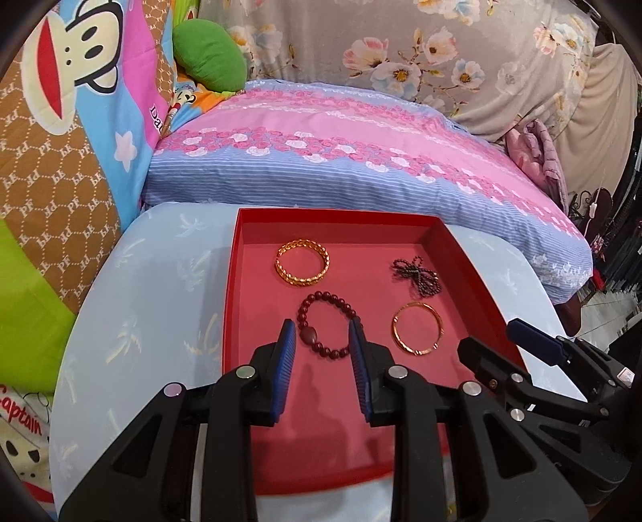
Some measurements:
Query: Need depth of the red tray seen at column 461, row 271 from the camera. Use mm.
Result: 244 millimetres
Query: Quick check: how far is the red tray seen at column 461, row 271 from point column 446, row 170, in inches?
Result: 12 inches
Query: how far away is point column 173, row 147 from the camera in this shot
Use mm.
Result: 344 millimetres
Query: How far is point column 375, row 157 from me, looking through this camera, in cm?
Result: 41 centimetres
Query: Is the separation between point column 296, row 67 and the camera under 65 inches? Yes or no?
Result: yes
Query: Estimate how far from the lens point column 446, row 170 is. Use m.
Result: 0.45 metres
